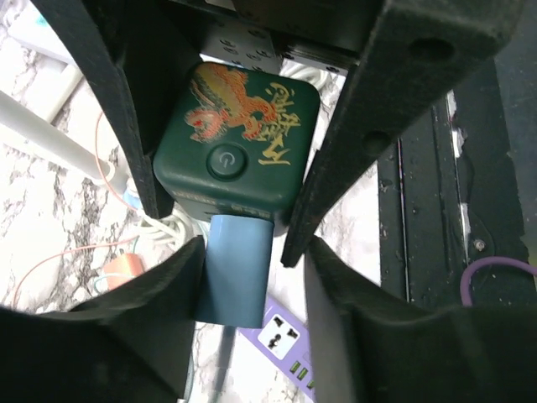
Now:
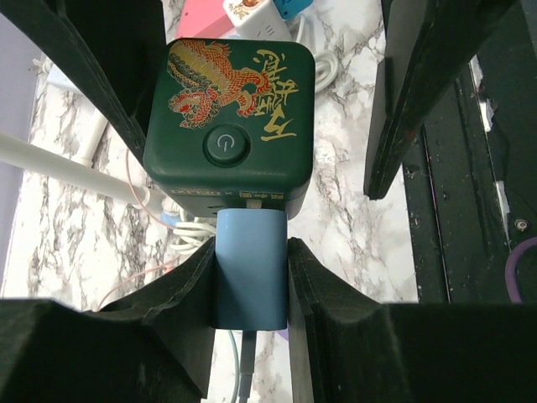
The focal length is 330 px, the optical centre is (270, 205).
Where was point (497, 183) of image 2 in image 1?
[462, 205]
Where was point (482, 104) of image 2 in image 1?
[453, 132]
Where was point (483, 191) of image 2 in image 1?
[449, 210]
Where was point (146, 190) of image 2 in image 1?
[111, 165]
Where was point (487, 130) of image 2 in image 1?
[456, 156]
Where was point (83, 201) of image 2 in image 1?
[29, 171]
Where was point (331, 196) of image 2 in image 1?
hidden
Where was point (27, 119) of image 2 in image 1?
out of view
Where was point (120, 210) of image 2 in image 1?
[74, 185]
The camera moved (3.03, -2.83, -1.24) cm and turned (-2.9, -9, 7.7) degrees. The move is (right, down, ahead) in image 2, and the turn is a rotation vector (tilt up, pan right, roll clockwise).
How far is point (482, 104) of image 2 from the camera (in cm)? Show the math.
Match in image 1: (453, 132)
Lens distortion: small
Without the rotation = (453, 132) rotated by (2.9, 9, -7.7) degrees = (517, 75)
Shift in x = 517 - 482 = 35 px
Pixels from centre = 517 - 270 = 247 px
Depth = (focal length × move right - pixels from centre × move ahead) / shift = (330 × 3.03 - 247 × (-1.24)) / 35 = (999.9 - (-306.28)) / 35 = 1306.18 / 35 = 37.3 cm
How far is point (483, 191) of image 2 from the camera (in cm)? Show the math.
Match in image 1: (449, 210)
Lens distortion: small
Without the rotation = (449, 210) rotated by (2.9, 9, -7.7) degrees = (521, 163)
Shift in x = 521 - 483 = 38 px
Pixels from centre = 521 - 270 = 251 px
Depth = (focal length × move right - pixels from centre × move ahead) / shift = (330 × 3.03 - 251 × (-1.24)) / 38 = (999.9 - (-311.24)) / 38 = 1311.14 / 38 = 34.5 cm
